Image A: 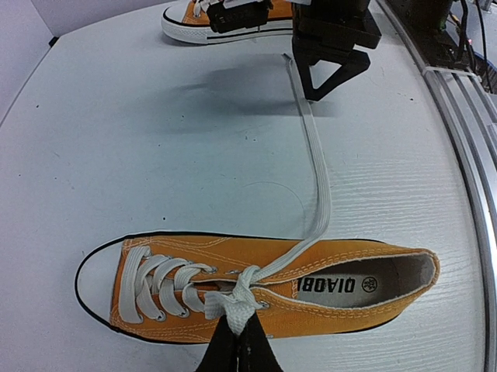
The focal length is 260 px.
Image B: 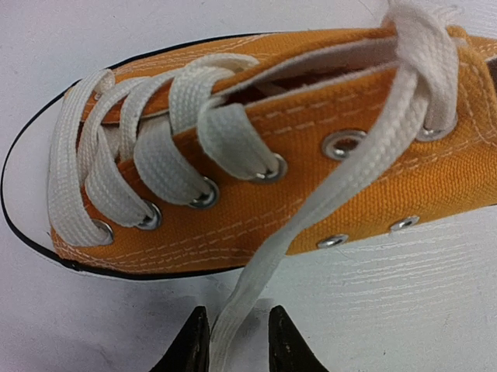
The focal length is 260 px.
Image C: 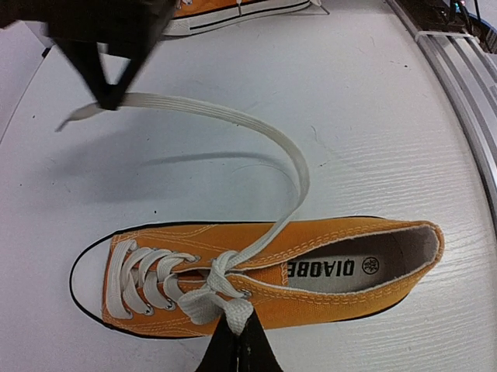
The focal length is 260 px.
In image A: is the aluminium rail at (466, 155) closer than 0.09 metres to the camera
No

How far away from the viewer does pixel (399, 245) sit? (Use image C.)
0.144 metres

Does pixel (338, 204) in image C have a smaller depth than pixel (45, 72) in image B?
No

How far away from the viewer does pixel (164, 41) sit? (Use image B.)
0.119 metres

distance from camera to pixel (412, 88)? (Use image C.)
0.214 metres

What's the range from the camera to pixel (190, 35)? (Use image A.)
0.323 metres

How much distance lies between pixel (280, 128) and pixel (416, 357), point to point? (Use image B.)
0.127 metres

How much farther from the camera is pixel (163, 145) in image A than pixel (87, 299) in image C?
0.108 metres

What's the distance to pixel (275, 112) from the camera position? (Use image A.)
0.261 metres

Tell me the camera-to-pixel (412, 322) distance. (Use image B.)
0.090 metres

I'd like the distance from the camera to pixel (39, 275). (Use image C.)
0.222 metres

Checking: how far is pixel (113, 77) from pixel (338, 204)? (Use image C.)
0.334 metres

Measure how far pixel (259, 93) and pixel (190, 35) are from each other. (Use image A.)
0.147 metres

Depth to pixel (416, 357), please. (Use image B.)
0.087 metres

